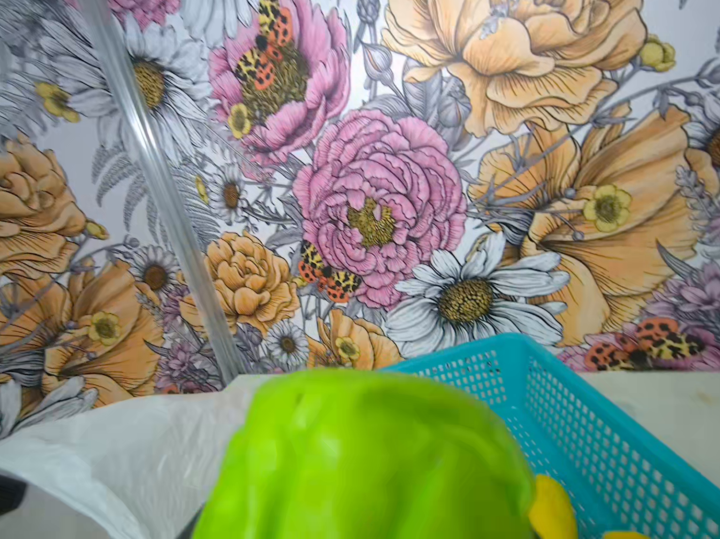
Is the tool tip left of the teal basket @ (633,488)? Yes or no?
Yes.
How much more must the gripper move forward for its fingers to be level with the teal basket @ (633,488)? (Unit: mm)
116 millimeters or so.
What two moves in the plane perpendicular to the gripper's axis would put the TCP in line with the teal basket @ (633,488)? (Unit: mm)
Move the gripper 258 millimeters to the right and 215 millimeters down.
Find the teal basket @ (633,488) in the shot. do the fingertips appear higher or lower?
The fingertips are higher in the shot.
